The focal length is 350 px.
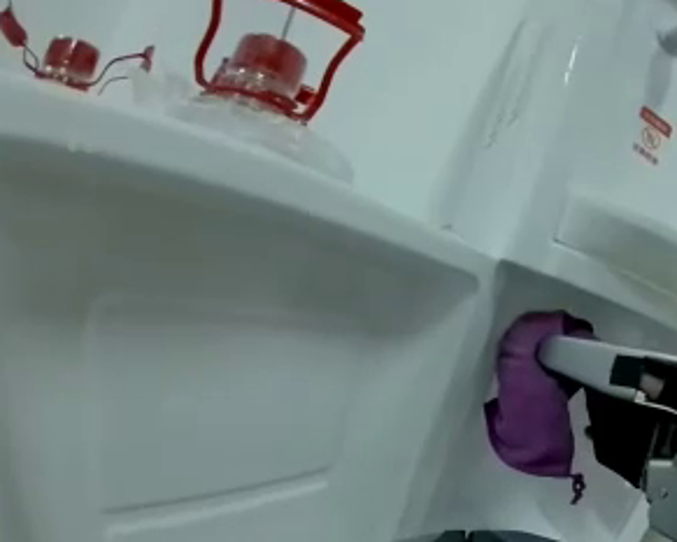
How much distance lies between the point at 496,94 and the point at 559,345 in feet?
1.351

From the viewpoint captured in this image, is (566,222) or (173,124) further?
(566,222)

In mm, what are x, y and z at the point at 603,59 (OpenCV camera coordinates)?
(168, -165, 195)

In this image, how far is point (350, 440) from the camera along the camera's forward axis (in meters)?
0.221

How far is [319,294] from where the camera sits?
7.51 inches

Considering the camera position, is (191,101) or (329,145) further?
(329,145)

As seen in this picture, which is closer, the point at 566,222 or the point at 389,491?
the point at 566,222

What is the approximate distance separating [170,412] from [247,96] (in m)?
0.226

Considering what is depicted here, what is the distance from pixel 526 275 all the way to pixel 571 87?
0.136 m

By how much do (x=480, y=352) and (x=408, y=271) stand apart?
0.276 feet

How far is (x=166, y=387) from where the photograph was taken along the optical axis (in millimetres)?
156

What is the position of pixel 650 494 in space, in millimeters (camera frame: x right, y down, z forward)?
(170, 122, 117)

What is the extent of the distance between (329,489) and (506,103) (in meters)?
0.432

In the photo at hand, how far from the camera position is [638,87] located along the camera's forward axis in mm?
214

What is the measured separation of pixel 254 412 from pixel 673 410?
0.234m

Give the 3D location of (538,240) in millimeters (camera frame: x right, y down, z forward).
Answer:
(123, -25, 202)

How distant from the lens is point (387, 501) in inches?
8.97

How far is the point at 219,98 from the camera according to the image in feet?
0.908

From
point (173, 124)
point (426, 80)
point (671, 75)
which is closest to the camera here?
point (173, 124)

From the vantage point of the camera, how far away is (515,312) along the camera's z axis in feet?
0.778

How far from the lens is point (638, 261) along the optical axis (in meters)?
0.178

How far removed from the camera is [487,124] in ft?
1.494

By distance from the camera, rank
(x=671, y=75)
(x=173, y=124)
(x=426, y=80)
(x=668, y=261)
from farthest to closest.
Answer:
1. (x=426, y=80)
2. (x=671, y=75)
3. (x=668, y=261)
4. (x=173, y=124)
